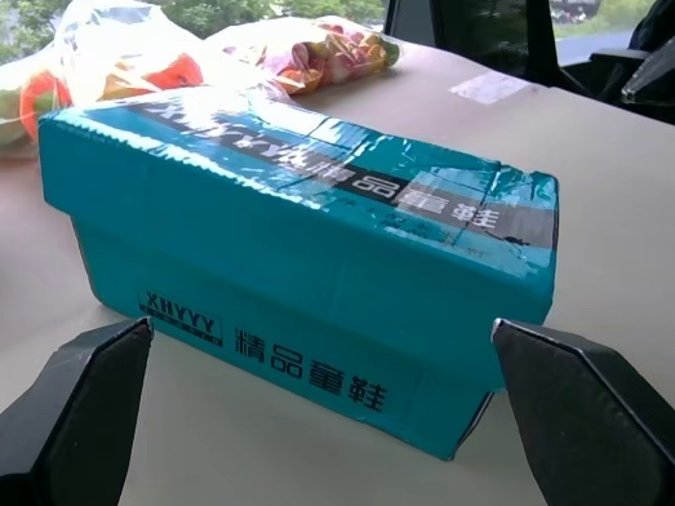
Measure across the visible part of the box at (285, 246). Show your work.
Actual span ≈ 12.5 cm
Endpoints: (252, 372), (321, 115)
Apparent span = √((321 − 252)² + (372 − 115)²) = 266 px
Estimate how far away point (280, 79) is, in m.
0.462
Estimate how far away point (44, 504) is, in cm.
6.0
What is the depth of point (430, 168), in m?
0.211
